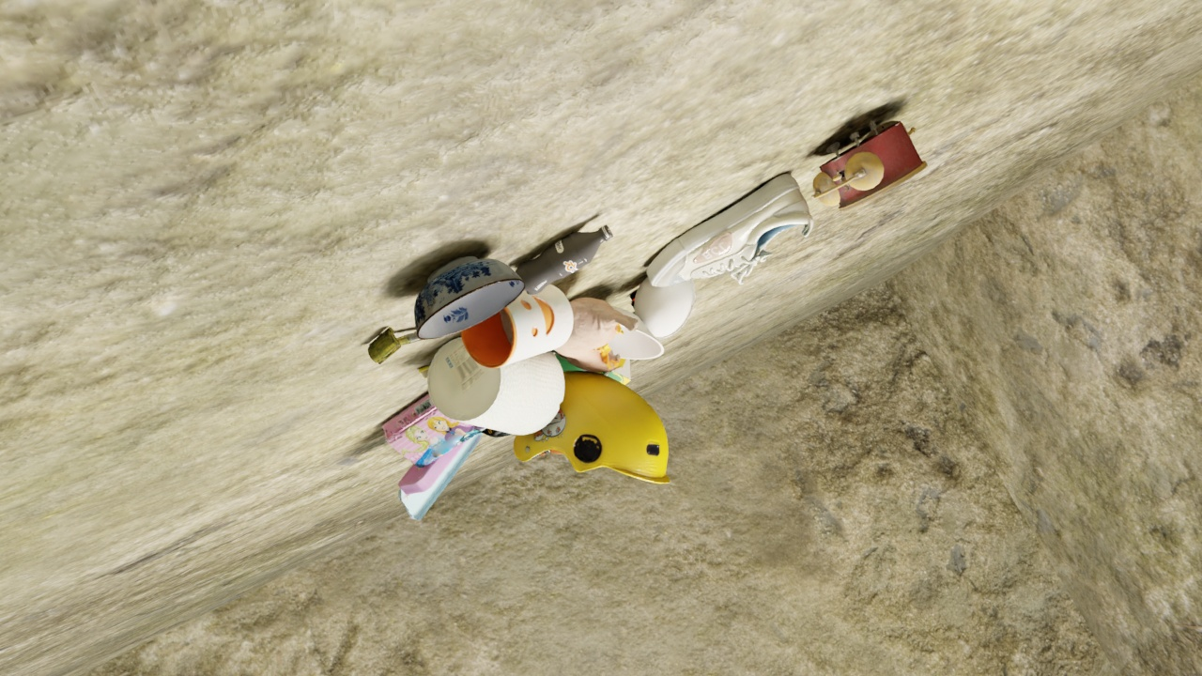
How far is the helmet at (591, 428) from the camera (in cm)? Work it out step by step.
Edge pixels: (514, 438), (668, 461)
Real size ≈ 22.9 cm
Apparent size = sqrt((668 - 514)^2 + (461 - 438)^2) = 156 px
Focal length ≈ 860 px
Distance from the camera = focal length * real size / apparent size = 860 * 22.9 / 156 = 126.2 cm
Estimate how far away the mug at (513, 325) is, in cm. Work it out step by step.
Edge pixels: (464, 345), (572, 311)
Real size ≈ 12.9 cm
Apparent size = sqrt((572 - 464)^2 + (345 - 311)^2) = 113 px
Distance from the camera = focal length * real size / apparent size = 860 * 12.9 / 113 = 98.2 cm
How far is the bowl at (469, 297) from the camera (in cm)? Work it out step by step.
Edge pixels: (416, 333), (522, 280)
Real size ≈ 11.3 cm
Apparent size = sqrt((522 - 416)^2 + (333 - 280)^2) = 119 px
Distance from the camera = focal length * real size / apparent size = 860 * 11.3 / 119 = 81.7 cm
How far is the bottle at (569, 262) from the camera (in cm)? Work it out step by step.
Edge pixels: (522, 279), (612, 232)
Real size ≈ 10.6 cm
Apparent size = sqrt((612 - 522)^2 + (279 - 232)^2) = 102 px
Distance from the camera = focal length * real size / apparent size = 860 * 10.6 / 102 = 89.4 cm
